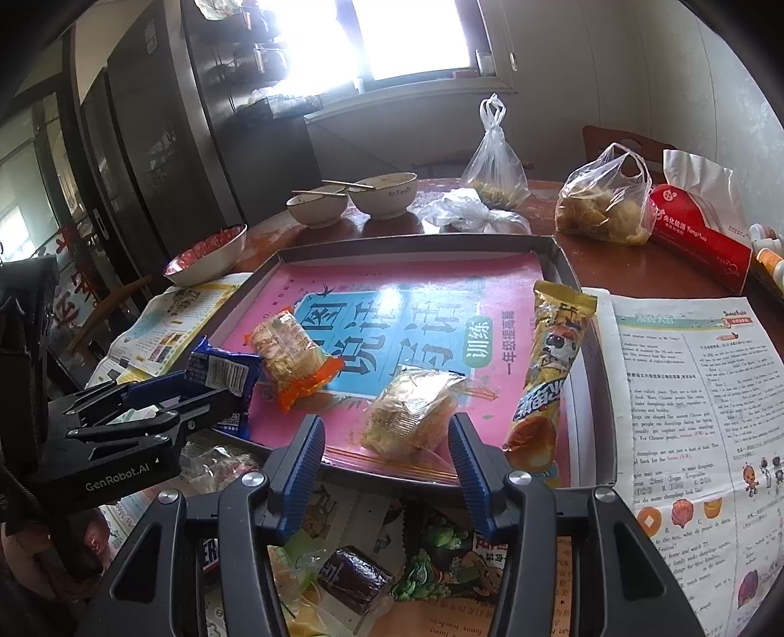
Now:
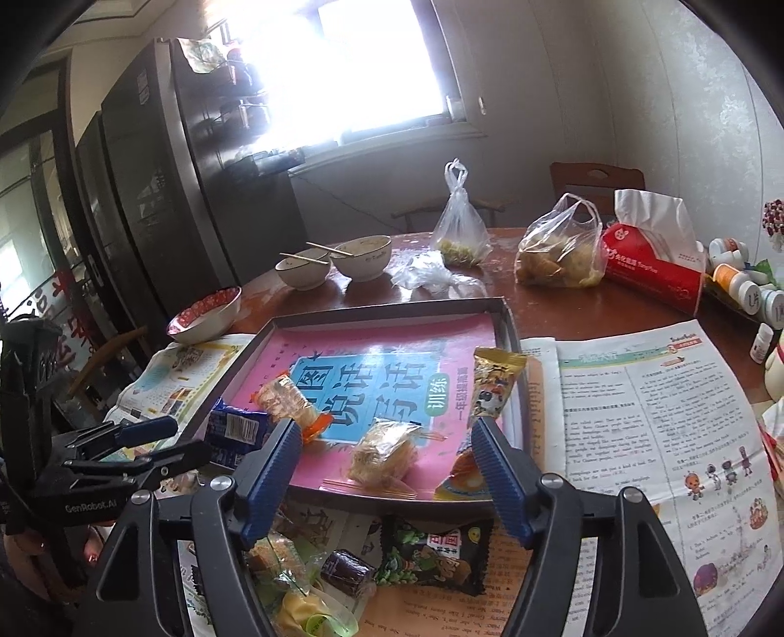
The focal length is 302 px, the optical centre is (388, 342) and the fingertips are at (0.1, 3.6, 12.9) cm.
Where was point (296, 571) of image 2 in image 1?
[282, 578]
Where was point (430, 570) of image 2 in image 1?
[471, 582]
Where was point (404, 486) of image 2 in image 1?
[439, 461]
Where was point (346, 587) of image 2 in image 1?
[352, 602]
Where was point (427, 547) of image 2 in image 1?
[472, 553]
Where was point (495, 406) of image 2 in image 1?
[568, 356]
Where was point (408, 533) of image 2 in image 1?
[445, 532]
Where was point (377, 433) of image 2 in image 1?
[405, 384]
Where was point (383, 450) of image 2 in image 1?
[416, 408]
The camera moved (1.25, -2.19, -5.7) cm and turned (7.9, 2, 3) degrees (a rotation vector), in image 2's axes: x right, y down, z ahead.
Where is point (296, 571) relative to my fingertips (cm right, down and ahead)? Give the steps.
Same point in image 1: (282, 578)
Lens distortion: significant, but it mostly cancels in the depth
Without the rotation = (282, 578) rotated by (-7.9, -2, -3) degrees = (270, 664)
Shift in y = 664 - 571 = 93 px
Pixels from centre = 664 - 342 = 322 px
Depth = (focal length × move down - pixels from centre × move ahead) / shift = (302 × (-2.19) - 322 × (-5.7)) / 93 = (-661.38 - (-1835.4)) / 93 = 1174.02 / 93 = 12.6 cm
Right of the camera ≈ -5.2 cm
Down from the camera ≈ 12.7 cm
Offset = (right, down, depth) - fingertips = (-5.2, 12.7, 12.6) - (0.1, 3.6, 12.9) = (-5.3, 9.1, -0.3) cm
Between the fingers? no
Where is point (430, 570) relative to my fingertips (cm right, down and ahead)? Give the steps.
Same point in image 1: (471, 582)
Lens distortion: significant, but it mostly cancels in the depth
Without the rotation = (471, 582) rotated by (-7.9, -2, -3) degrees = (485, 650)
Shift in y = 650 - 570 = 80 px
Pixels from centre = 650 - 342 = 308 px
Depth = (focal length × move down - pixels from centre × move ahead) / shift = (302 × (-2.19) - 308 × (-5.7)) / 80 = (-661.38 - (-1755.6)) / 80 = 1094.22 / 80 = 13.7 cm
Right of the camera ≈ 2.5 cm
Down from the camera ≈ 13.2 cm
Offset = (right, down, depth) - fingertips = (2.5, 13.2, 13.7) - (0.1, 3.6, 12.9) = (2.4, 9.6, 0.8) cm
Between the fingers? no
